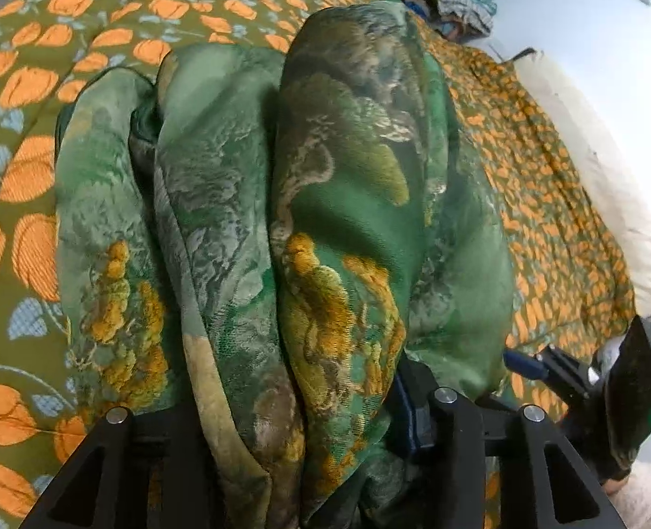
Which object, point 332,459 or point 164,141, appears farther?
point 164,141

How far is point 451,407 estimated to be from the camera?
77mm

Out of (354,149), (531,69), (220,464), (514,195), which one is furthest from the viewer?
(531,69)

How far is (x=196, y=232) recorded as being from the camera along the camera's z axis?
0.084m

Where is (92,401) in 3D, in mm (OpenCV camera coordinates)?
(-103, 61, 97)

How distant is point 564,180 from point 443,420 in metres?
1.448

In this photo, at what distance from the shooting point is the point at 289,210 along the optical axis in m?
0.087

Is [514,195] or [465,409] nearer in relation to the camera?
[465,409]

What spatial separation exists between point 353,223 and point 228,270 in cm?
3.6

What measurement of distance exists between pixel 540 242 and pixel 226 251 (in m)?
0.828

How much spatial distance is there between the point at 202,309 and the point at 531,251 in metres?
0.697

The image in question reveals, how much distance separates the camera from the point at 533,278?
0.497 metres

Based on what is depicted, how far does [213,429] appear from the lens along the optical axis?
2.59 inches

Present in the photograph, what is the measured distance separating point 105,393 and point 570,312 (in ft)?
3.166

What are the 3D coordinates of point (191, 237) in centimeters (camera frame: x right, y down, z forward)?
(-3.9, -0.8, 8.4)

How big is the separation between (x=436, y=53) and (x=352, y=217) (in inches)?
49.31

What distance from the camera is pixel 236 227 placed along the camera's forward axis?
8.4 cm

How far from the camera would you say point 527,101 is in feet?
3.511

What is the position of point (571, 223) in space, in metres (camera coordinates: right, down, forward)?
(1.030, -0.170, 0.975)

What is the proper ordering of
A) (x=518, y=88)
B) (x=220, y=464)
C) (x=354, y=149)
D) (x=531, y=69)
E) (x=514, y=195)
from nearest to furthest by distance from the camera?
1. (x=220, y=464)
2. (x=354, y=149)
3. (x=514, y=195)
4. (x=518, y=88)
5. (x=531, y=69)

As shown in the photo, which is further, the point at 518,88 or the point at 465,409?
the point at 518,88

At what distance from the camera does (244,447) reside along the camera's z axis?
6.6 cm

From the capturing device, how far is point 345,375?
2.89 inches
